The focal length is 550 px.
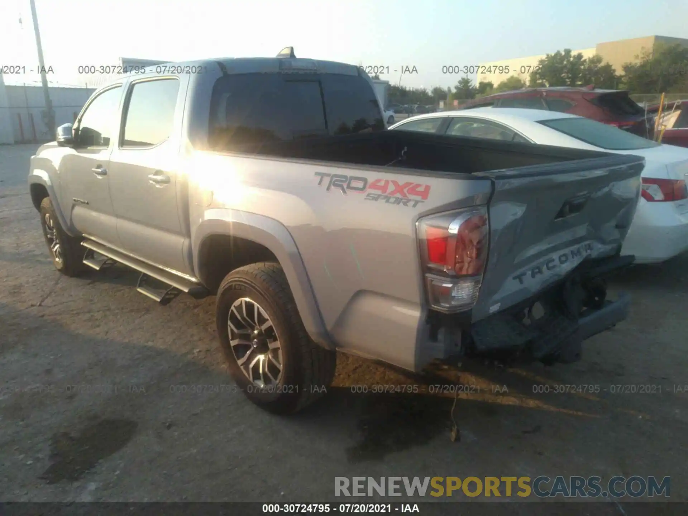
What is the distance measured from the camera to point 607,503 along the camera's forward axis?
258 centimetres

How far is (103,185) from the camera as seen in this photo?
4.42 meters

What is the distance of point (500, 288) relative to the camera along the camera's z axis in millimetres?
2469

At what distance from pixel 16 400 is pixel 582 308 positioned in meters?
3.51

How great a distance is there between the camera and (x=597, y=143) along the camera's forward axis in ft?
17.1

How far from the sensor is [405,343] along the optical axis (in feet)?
7.84

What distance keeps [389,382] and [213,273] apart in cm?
137

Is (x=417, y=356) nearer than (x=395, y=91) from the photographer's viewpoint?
Yes

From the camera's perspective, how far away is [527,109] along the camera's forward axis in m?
6.05

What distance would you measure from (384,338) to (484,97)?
7705 mm

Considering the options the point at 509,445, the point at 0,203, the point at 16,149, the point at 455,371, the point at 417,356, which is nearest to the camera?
the point at 417,356

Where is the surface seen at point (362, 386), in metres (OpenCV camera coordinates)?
(0.12, 0.84, 3.58)

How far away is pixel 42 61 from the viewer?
909 inches

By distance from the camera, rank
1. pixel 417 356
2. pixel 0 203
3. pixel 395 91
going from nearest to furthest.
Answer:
1. pixel 417 356
2. pixel 0 203
3. pixel 395 91

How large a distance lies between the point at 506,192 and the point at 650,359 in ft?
7.87

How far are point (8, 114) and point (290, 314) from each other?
2947cm

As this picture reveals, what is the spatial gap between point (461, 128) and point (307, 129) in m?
2.52

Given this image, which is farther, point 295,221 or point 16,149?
point 16,149

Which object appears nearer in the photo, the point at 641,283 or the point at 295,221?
the point at 295,221

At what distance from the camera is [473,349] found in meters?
2.46

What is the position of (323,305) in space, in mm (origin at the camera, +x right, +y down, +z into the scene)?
(-100, 236, 2711)

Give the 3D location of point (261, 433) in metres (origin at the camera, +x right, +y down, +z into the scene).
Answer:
(-0.47, 1.00, 3.12)

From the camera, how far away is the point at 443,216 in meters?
2.19
